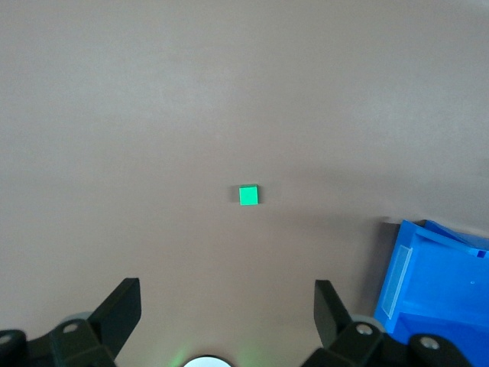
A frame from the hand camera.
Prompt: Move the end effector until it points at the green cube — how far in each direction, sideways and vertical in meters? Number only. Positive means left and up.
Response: (-0.015, 0.007)

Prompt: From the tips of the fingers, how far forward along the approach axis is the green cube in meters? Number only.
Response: 0.431

